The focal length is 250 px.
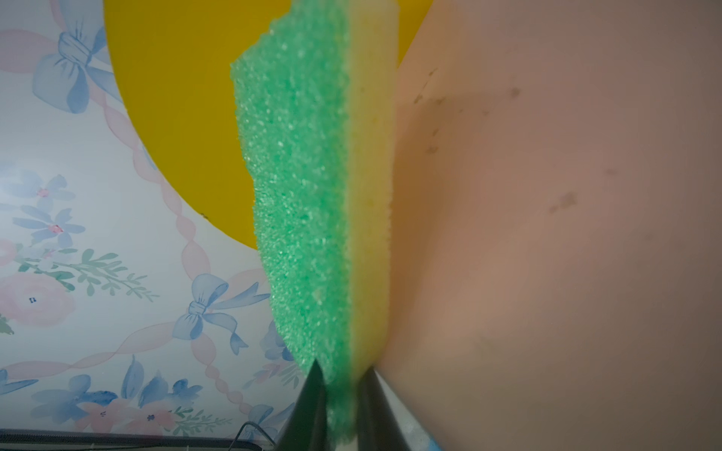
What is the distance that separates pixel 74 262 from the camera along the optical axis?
0.382 metres

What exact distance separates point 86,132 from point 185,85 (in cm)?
36.1

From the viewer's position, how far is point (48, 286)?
14.94 inches

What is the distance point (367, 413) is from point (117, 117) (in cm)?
46.3

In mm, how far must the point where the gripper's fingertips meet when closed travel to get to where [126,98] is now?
133

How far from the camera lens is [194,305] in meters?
0.483

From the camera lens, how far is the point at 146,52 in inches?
4.10

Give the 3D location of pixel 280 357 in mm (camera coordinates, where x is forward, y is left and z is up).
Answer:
(618, 150, -301)

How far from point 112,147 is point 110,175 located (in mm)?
39

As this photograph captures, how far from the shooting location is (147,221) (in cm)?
40.2

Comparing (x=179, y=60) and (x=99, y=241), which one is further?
(x=99, y=241)

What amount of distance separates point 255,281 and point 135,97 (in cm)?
45.0

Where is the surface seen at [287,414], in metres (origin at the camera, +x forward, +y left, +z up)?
(0.703, 0.150, -0.493)

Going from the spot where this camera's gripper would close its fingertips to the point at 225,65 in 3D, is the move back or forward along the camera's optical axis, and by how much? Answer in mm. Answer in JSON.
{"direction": "forward", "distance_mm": 23}

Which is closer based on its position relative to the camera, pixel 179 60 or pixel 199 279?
pixel 179 60

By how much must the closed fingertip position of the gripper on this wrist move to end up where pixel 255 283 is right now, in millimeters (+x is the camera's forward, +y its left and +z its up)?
(424, 176, -61)

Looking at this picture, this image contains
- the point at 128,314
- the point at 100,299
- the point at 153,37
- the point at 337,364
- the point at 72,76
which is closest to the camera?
the point at 337,364

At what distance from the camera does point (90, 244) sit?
382mm

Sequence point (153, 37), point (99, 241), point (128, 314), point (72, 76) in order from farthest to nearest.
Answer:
1. point (128, 314)
2. point (99, 241)
3. point (72, 76)
4. point (153, 37)

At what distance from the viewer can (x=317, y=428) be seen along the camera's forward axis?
0.062 m

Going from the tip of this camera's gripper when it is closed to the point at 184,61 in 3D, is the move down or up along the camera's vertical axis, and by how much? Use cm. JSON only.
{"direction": "up", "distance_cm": 11.8}

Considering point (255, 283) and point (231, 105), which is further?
point (255, 283)

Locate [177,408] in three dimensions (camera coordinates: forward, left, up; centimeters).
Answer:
(55.4, 36.0, -37.7)

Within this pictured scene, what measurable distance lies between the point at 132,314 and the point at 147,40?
1.620ft

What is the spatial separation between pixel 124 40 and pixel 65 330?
0.532 m

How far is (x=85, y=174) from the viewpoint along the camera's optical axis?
35.2 cm

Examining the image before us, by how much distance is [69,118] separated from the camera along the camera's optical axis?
1.078ft
